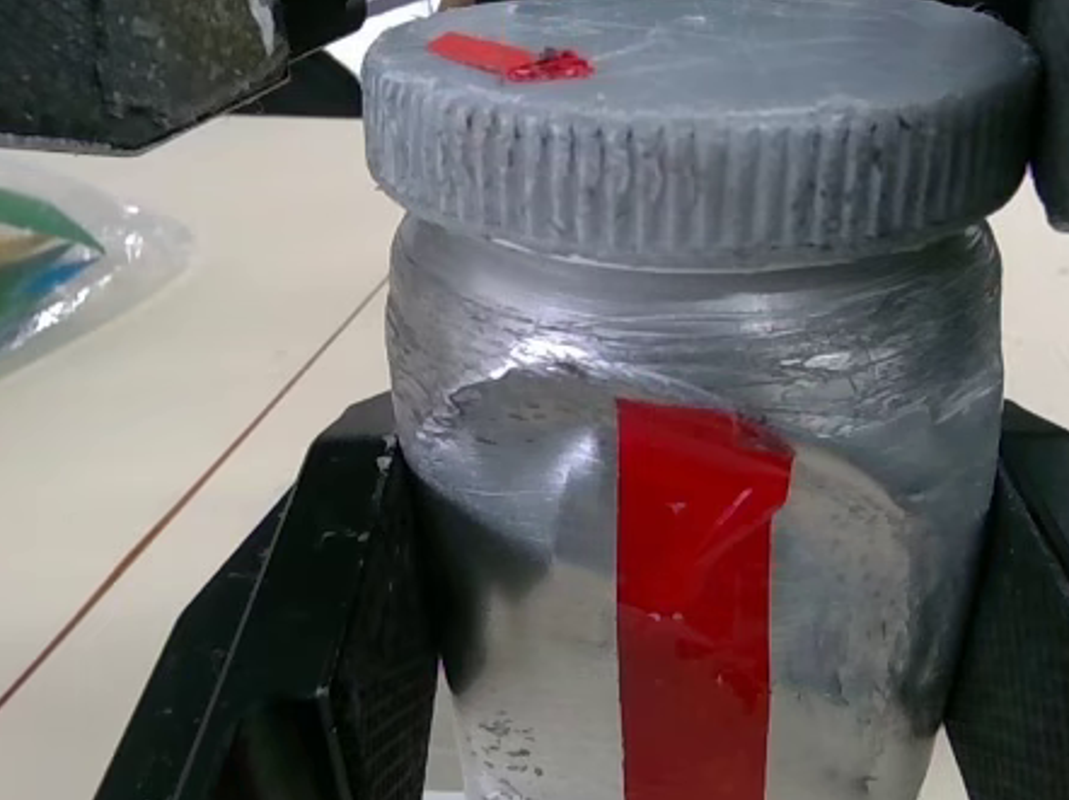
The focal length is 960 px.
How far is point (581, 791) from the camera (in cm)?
7.7
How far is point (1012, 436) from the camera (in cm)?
7.6
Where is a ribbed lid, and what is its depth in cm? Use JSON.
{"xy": [753, 124], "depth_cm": 5.3}
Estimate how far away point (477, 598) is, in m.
0.074
